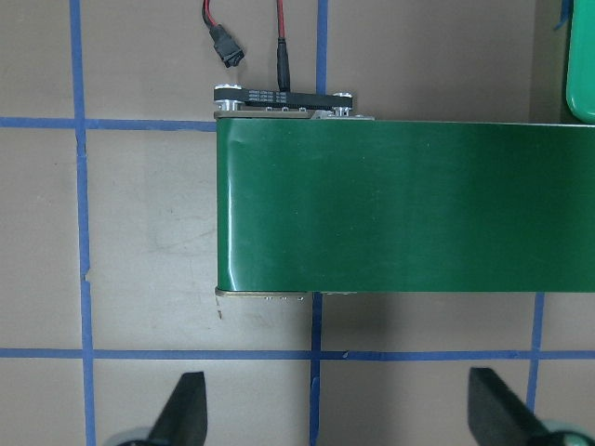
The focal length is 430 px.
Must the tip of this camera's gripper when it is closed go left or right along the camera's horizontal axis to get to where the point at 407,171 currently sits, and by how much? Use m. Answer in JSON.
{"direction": "right", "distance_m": 0.081}

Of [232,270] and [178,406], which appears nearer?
[178,406]

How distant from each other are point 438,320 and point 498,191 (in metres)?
0.158

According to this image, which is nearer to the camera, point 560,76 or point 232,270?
point 232,270

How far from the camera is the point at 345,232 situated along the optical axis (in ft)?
1.237

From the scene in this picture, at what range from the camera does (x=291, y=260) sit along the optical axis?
377 millimetres

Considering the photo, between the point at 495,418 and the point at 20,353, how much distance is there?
19.26 inches

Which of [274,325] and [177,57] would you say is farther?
[274,325]

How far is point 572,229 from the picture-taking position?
15.17 inches

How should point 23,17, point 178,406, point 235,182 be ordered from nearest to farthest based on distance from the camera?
point 178,406, point 235,182, point 23,17

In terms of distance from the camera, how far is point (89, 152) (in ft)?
1.416

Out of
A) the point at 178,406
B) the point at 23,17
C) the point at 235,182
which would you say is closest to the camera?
the point at 178,406

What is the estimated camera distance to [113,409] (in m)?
0.465

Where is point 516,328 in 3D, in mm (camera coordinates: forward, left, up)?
(467, -235, -113)

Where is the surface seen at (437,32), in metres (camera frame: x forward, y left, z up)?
(0.429, -0.137, 0.192)

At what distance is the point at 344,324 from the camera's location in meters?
0.461

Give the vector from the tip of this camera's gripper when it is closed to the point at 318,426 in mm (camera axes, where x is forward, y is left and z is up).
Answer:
(314, -8, -165)

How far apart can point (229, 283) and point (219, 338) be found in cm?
10.9

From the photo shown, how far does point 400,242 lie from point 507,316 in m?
0.181

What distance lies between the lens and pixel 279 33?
0.422 metres

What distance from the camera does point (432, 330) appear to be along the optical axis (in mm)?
465

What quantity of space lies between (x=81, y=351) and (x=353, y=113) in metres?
0.378

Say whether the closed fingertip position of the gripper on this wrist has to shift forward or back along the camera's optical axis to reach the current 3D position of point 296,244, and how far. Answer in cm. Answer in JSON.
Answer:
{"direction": "forward", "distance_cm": 21.6}

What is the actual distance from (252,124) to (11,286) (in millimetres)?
309

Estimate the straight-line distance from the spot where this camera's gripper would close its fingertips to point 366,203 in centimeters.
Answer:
23.3

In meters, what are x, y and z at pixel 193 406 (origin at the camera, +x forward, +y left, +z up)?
(0.130, 0.032, -0.055)

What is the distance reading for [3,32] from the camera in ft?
1.361
